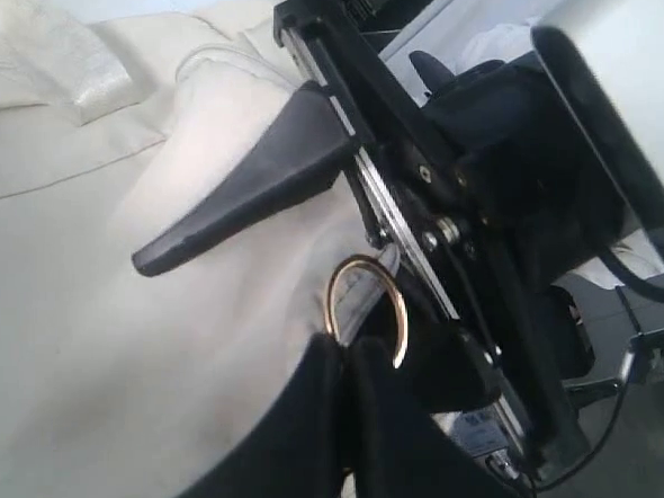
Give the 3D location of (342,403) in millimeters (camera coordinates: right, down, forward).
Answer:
(2, 27, 99)

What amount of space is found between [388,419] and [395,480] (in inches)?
0.60

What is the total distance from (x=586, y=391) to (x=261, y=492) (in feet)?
1.371

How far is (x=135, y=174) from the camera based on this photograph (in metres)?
0.370

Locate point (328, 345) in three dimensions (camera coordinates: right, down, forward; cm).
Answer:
(-0.1, 1.9, 10.9)

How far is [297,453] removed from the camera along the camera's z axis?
0.245 feet

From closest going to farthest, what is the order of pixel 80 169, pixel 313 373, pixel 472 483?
pixel 472 483 < pixel 313 373 < pixel 80 169

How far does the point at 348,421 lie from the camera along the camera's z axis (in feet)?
0.340

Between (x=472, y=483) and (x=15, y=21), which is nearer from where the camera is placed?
(x=472, y=483)

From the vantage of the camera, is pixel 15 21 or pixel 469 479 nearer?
pixel 469 479

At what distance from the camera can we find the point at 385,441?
0.254 feet

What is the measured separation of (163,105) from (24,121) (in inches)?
3.97

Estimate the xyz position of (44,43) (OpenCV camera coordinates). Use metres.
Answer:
(-0.193, -0.138, 0.373)

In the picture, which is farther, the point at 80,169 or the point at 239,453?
the point at 80,169

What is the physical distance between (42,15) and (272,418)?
396mm

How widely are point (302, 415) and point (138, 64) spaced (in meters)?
0.403

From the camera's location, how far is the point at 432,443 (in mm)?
77

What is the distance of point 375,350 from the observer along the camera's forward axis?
106mm

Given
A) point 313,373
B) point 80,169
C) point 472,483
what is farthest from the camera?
point 80,169

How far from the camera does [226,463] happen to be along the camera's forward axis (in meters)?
0.073

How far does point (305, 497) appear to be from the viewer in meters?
0.064

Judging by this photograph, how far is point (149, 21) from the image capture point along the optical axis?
1.477 ft

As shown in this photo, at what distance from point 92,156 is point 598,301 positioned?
0.392 metres
